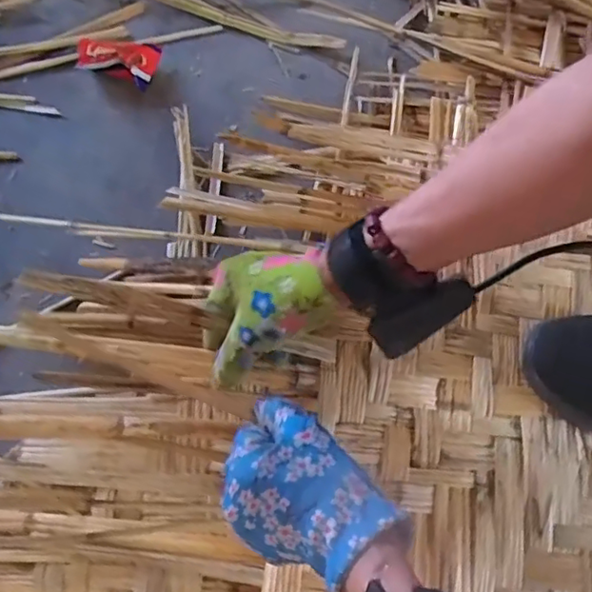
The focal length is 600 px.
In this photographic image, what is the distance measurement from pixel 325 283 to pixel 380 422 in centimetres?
14.2

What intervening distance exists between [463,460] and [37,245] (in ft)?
1.270

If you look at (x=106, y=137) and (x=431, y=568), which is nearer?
(x=431, y=568)

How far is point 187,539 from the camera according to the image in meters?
0.424

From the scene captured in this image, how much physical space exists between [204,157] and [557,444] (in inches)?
14.90

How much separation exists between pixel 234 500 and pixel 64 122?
394 mm

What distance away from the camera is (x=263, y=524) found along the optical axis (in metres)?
0.335

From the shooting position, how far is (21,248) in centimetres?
51.3

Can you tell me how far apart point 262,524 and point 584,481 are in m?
0.256

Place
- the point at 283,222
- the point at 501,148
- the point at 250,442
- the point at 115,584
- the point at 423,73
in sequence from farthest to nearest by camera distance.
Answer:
the point at 423,73
the point at 283,222
the point at 115,584
the point at 250,442
the point at 501,148

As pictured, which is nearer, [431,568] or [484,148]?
[484,148]

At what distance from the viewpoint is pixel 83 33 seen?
56.8 centimetres

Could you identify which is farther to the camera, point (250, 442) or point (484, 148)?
point (250, 442)

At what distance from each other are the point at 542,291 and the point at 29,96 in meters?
0.492

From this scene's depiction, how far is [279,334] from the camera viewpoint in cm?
38.1

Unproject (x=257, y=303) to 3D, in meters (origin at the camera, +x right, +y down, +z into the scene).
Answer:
(-0.024, 0.004, 0.377)

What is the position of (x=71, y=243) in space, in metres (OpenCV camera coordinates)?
(-0.190, -0.045, 0.508)

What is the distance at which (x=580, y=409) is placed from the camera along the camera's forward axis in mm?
457

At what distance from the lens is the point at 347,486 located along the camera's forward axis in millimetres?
330

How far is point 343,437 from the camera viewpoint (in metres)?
0.437

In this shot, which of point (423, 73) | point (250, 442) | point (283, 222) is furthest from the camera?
point (423, 73)

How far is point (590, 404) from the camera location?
0.462 metres

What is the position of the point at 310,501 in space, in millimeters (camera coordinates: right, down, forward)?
(8, 112, 327)
